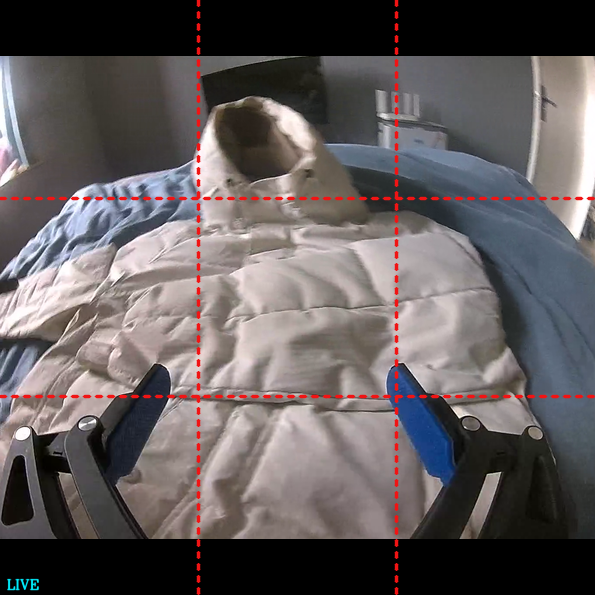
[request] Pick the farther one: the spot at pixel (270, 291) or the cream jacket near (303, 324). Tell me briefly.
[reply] Probably the spot at pixel (270, 291).
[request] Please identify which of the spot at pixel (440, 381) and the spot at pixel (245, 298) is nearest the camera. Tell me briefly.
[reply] The spot at pixel (440, 381) is in front.
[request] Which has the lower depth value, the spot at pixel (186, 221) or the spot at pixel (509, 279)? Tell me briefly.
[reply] The spot at pixel (509, 279) is nearer the lens.
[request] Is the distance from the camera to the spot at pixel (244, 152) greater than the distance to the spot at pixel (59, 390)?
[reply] yes
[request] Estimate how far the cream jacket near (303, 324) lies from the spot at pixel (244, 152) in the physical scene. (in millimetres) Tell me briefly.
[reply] Approximately 364 mm.
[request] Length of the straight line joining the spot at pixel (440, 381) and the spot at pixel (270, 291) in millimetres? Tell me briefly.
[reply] It comes to 181 mm.
